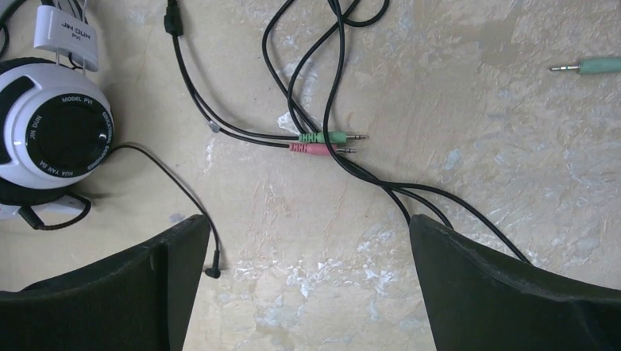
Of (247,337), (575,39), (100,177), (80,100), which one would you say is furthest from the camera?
(100,177)

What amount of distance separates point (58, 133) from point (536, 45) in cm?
33.1

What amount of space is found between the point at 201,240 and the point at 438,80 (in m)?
0.183

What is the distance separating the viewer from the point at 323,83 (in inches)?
10.06

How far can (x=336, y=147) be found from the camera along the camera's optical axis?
251 mm

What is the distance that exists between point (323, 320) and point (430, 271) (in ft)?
0.571

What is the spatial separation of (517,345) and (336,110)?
20.3 centimetres

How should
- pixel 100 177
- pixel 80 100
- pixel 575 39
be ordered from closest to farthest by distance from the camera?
1. pixel 575 39
2. pixel 80 100
3. pixel 100 177

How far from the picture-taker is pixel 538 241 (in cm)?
22.1

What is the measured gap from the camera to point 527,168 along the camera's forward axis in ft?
0.721

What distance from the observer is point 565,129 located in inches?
8.33

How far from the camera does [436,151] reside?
236 mm

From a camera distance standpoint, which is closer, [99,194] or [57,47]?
[57,47]

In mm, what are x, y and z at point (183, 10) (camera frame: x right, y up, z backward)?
(-104, 135, -285)

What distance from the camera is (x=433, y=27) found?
0.229 metres

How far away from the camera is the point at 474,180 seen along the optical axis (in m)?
0.230

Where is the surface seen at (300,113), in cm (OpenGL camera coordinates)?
(-0.7, 4.6, -25.9)

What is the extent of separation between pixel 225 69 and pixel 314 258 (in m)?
0.167

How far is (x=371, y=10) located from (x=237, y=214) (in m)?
0.186

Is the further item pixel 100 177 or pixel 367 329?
pixel 100 177

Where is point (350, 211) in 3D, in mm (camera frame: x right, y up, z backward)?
(30, -27, -259)

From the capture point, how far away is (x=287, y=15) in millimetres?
258

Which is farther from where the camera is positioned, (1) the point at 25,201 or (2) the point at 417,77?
(1) the point at 25,201
